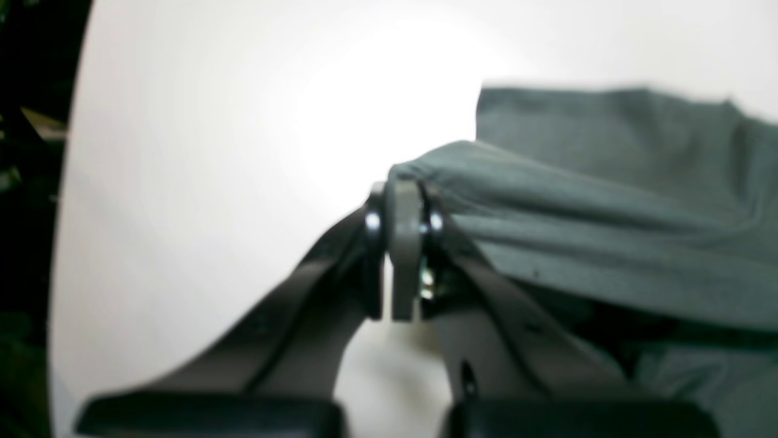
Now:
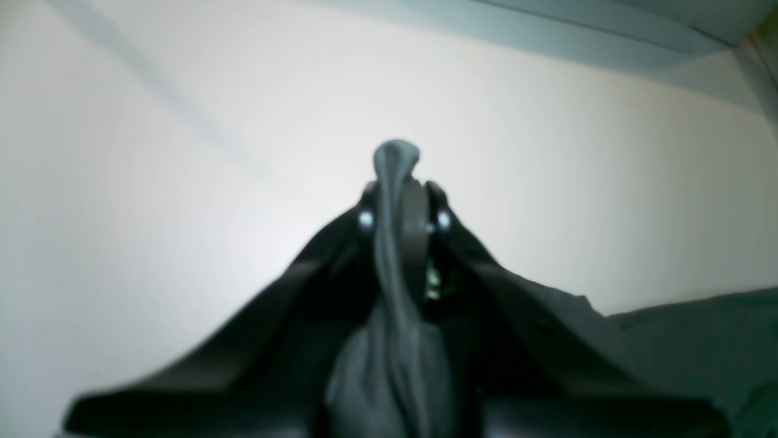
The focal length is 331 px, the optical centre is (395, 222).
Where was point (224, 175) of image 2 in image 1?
[433, 26]
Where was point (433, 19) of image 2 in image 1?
out of view
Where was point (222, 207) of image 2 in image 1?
[437, 55]
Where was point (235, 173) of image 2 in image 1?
[442, 22]
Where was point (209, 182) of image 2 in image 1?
[422, 34]
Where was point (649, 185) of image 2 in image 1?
out of view
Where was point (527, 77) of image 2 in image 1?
out of view
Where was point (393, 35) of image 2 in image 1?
out of view
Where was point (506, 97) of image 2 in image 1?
out of view
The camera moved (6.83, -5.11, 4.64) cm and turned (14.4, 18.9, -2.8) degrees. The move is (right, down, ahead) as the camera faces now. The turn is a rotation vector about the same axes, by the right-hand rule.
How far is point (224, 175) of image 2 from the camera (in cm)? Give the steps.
Same point in image 1: (433, 26)
Lens distortion: small
Without the rotation = (433, 26) rotated by (-14.4, -18.9, 2.8) degrees = (331, 124)
Shift in x = 331 - 224 = 107 px
Pixels from centre = 331 - 395 = -64 px
Depth = (focal length * move right - pixels from centre * move ahead) / shift = (331 * 6.83 - (-64) * 4.64) / 107 = (2260.73 - (-296.96)) / 107 = 2557.69 / 107 = 23.9 cm
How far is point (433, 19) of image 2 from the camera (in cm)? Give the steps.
Same point in image 1: out of view, so can't triangulate
Estimated depth ≈ 35.1 cm
